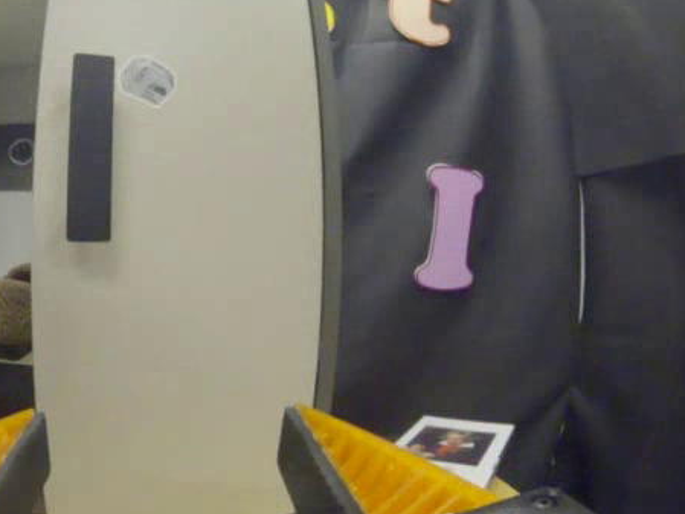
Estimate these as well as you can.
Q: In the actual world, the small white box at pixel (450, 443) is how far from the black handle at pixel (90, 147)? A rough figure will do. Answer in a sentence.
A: It's about 0.73 metres.
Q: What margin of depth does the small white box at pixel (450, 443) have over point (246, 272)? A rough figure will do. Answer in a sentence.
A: The small white box at pixel (450, 443) is 0.33 metres farther back.
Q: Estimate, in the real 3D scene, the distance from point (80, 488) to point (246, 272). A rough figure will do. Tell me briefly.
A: approx 0.27 metres
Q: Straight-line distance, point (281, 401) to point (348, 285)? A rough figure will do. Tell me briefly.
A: Around 0.61 metres, point to point.
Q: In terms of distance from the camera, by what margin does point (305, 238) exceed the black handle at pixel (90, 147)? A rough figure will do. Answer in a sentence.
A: Point (305, 238) sits 0.14 metres further back.
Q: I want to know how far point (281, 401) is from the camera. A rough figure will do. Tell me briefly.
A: 0.44 metres, roughly.
